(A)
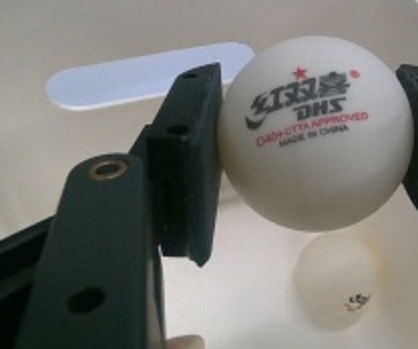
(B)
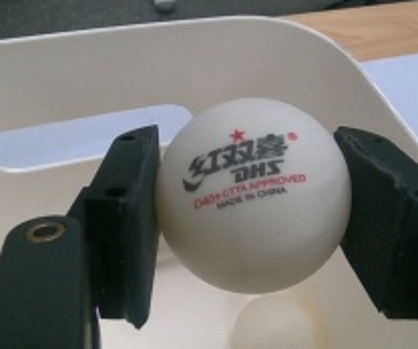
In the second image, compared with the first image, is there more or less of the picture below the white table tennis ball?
less
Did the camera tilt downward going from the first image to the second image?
no
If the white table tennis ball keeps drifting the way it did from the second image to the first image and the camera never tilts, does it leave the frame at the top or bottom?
top
